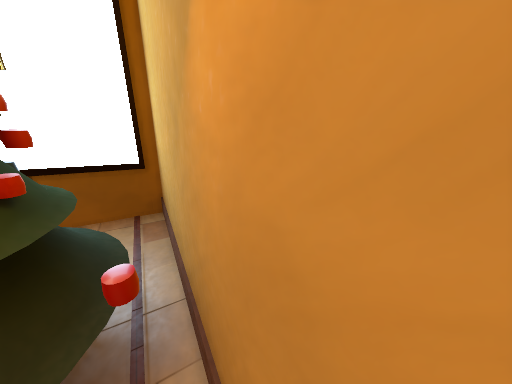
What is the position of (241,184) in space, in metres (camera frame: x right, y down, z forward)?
(-0.030, -0.016, 0.394)

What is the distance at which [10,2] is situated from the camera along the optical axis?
1.659m

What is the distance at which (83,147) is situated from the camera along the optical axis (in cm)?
220.5

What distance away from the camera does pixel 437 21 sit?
4.61 inches

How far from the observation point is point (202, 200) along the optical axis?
0.709m

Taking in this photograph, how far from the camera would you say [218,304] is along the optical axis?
2.342 ft

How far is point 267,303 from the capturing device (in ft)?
1.200

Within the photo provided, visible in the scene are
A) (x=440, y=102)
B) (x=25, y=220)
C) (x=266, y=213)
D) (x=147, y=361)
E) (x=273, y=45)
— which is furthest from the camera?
(x=147, y=361)

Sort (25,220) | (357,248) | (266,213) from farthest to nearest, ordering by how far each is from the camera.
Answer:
(25,220), (266,213), (357,248)

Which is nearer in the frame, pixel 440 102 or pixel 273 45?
pixel 440 102

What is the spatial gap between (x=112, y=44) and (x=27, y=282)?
8.004 ft

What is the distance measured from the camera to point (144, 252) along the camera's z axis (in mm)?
2046

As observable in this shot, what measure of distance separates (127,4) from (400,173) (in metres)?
3.110

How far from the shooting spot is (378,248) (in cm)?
16.7

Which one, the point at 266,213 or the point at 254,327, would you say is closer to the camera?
the point at 266,213

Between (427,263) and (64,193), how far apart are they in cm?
144.0

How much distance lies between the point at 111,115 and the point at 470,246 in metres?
2.952

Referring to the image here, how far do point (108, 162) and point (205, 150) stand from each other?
2458 millimetres

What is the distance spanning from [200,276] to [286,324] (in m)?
0.762

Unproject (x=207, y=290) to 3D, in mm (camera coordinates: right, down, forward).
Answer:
(-219, 445, 860)

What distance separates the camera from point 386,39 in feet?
0.463

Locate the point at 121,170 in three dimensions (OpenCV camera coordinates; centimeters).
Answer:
(-175.3, -28.0, 248.3)

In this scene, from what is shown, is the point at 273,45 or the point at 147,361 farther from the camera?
the point at 147,361
